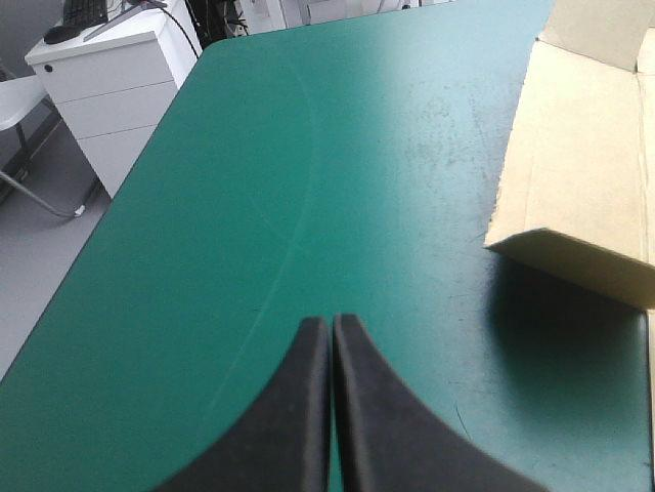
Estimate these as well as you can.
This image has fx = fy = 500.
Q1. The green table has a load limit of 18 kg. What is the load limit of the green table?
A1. 18 kg

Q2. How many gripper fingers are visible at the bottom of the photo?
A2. There are two gripper fingers.

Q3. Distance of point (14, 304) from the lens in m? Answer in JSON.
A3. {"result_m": 1.569}

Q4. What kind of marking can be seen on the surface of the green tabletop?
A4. faint, thin scratches

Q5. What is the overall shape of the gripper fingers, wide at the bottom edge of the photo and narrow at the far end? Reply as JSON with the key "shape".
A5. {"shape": "tapered"}

